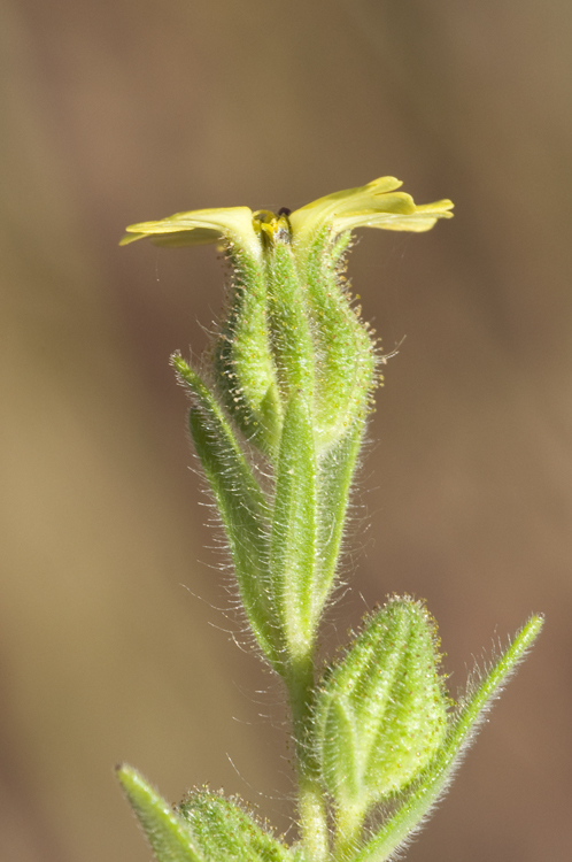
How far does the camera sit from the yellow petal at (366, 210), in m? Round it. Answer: 0.04 m
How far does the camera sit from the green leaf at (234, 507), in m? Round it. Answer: 0.05 m
